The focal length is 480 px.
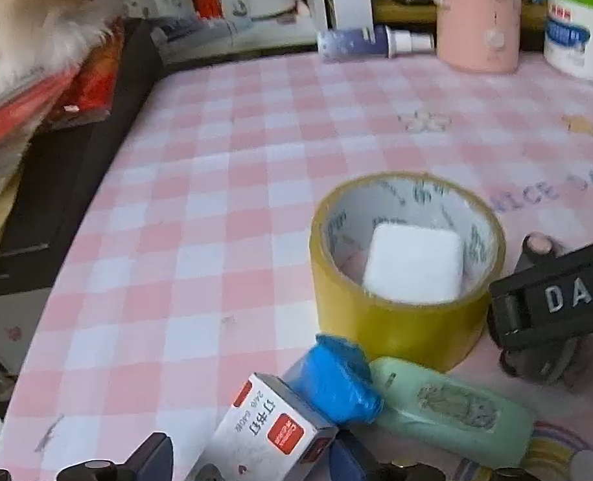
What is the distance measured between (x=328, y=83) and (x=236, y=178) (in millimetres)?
168

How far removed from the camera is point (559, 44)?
1.397 ft

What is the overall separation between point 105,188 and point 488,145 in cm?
27.9

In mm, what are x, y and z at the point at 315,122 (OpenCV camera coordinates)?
(15, -93, 373)

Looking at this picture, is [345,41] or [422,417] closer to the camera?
[422,417]

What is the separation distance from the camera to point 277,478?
0.132 m

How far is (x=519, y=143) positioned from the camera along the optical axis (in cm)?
33.1

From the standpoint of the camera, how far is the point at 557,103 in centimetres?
38.7

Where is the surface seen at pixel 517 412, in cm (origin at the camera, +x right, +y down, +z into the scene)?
(8.0, 5.8, 15.2)

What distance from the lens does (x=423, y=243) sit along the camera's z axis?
0.214m

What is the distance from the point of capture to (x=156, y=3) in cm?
61.7

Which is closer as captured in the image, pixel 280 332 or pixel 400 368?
pixel 400 368

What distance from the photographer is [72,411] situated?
7.56 inches

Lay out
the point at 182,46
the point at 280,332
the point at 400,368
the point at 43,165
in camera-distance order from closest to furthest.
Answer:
the point at 400,368, the point at 280,332, the point at 43,165, the point at 182,46

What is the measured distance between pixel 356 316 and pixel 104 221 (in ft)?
0.648

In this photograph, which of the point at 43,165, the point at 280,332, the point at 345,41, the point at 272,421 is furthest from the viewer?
the point at 345,41

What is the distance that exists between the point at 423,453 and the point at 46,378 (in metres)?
0.178

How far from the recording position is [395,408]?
0.161m

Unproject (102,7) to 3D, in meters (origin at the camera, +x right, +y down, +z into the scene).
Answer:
(-0.173, -0.227, 0.392)

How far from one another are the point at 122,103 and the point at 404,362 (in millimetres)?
350

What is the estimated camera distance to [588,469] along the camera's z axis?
14.9 centimetres

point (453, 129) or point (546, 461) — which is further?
point (453, 129)

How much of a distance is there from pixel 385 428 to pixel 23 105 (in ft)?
1.137
